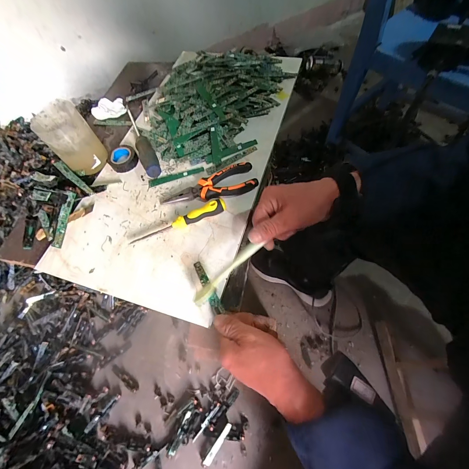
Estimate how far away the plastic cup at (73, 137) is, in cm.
44.4
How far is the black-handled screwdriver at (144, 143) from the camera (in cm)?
46.8
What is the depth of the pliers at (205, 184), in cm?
42.5
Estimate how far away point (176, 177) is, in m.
0.438
